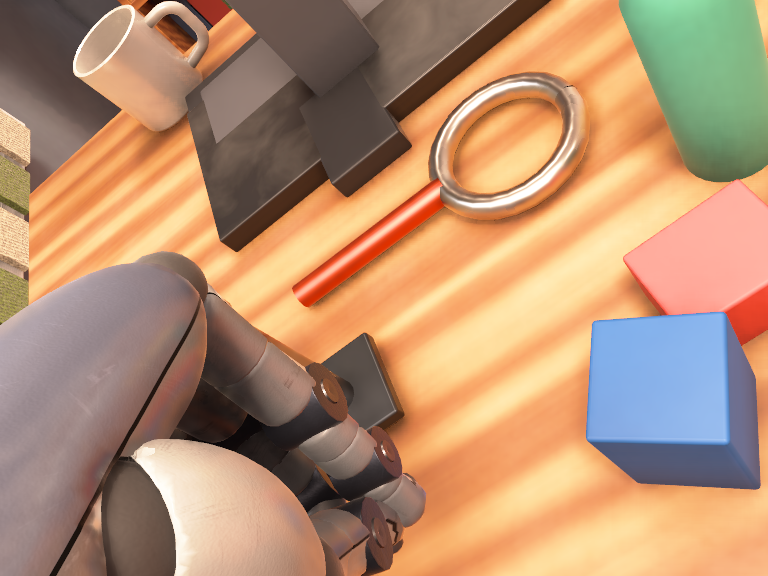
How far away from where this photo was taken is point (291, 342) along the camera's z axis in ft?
1.57

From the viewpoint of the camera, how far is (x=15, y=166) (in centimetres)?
147.5

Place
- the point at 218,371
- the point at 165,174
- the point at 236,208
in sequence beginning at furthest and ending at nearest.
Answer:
the point at 165,174 → the point at 236,208 → the point at 218,371

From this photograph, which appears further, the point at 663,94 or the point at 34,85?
the point at 34,85

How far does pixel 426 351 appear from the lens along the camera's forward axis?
0.41 meters

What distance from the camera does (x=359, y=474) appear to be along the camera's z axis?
0.18 m

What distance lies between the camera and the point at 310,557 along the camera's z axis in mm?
116

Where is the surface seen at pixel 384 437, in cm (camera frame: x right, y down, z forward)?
(0.0, 3.9, 18.4)

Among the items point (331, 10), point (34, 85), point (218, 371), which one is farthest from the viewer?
point (34, 85)

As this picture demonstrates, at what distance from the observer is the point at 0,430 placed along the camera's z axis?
0.279 feet

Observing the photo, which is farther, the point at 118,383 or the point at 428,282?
the point at 428,282

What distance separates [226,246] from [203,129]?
12.6 cm

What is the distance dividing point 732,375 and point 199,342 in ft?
0.69

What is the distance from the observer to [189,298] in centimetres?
12.9

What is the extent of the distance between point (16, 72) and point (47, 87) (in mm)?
102

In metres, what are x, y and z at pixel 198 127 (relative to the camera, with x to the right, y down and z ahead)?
(-0.164, -0.142, 0.632)

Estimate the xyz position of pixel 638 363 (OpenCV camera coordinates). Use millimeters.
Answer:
(96, 29, 270)

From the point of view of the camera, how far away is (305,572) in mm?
114

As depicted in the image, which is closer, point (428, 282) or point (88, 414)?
point (88, 414)

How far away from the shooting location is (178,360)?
116mm

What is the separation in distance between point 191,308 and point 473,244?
0.32 metres

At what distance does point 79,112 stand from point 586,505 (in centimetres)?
206.6

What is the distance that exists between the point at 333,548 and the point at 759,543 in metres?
0.22
